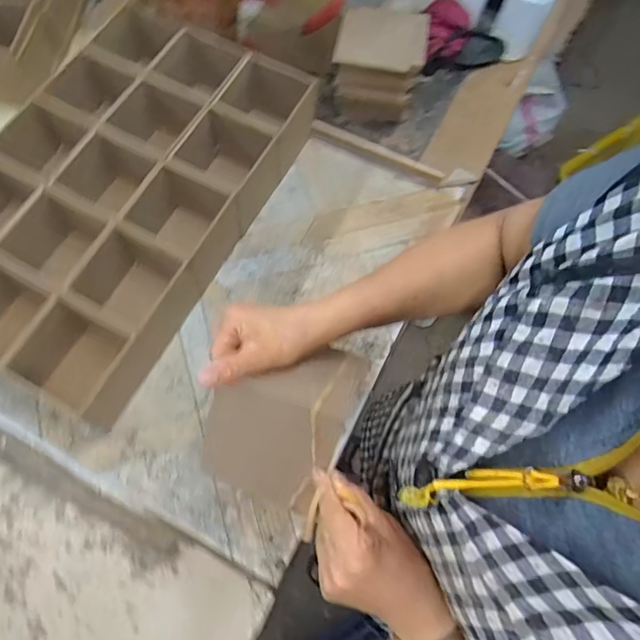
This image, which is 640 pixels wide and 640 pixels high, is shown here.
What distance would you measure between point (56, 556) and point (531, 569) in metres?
0.544

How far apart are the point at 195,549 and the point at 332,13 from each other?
742 millimetres

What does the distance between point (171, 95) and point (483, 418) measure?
0.619 m

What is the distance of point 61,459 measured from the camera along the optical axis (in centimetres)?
59.5

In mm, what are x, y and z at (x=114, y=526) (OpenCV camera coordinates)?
(-251, 252, 575)

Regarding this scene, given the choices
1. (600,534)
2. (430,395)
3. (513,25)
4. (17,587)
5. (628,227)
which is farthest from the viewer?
(513,25)

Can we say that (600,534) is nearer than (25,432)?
Yes

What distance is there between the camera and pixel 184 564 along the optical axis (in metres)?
0.559

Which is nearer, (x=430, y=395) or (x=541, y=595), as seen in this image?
(x=541, y=595)

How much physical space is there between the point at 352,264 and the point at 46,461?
49.0cm

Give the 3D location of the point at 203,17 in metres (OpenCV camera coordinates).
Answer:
(-0.183, -0.466, 0.759)

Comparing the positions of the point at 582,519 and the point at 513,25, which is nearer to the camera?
the point at 582,519

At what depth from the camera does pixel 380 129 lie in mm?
813

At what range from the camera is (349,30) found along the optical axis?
28.57 inches

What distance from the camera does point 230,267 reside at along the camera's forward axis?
0.710m

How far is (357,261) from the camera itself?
731mm

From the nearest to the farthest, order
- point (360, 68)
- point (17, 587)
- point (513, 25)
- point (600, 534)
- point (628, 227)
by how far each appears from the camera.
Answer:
point (600, 534) < point (628, 227) < point (17, 587) < point (360, 68) < point (513, 25)

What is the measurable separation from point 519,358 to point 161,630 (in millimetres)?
512

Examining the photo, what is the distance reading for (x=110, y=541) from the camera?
1.889 feet

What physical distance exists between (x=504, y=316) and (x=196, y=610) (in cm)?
48.1

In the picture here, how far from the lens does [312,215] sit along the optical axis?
0.753m

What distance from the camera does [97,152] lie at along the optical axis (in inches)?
25.14

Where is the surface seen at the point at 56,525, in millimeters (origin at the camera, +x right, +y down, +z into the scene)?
(-324, 252, 572)
